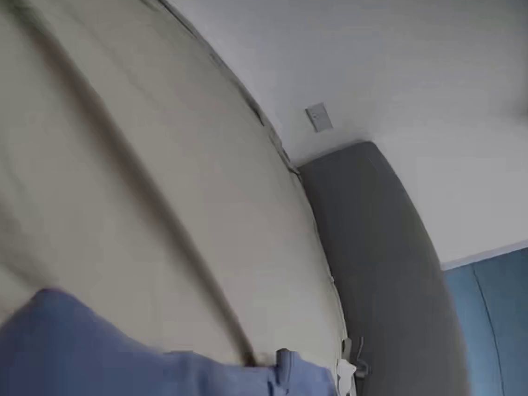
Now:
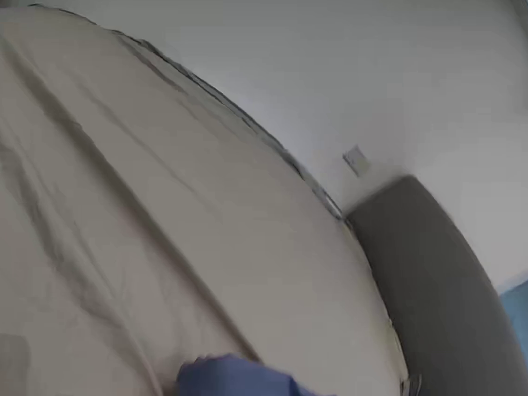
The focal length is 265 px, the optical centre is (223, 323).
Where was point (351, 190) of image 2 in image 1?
[305, 143]
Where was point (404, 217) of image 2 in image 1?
[358, 181]
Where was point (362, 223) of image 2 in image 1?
[312, 179]
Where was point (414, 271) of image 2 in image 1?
[360, 235]
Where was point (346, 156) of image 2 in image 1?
[309, 110]
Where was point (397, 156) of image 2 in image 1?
[360, 121]
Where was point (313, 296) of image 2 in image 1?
[274, 249]
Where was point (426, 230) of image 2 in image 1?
[379, 198]
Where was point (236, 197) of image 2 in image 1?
[203, 126]
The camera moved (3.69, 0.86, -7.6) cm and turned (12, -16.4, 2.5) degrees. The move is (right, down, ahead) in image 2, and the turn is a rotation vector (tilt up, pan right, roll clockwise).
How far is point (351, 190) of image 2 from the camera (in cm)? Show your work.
Match in image 1: (305, 143)
Lens distortion: too large to triangulate
Estimated depth ≈ 131.0 cm
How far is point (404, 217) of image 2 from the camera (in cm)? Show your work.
Match in image 1: (358, 181)
Lens distortion: too large to triangulate
Estimated depth ≈ 109.8 cm
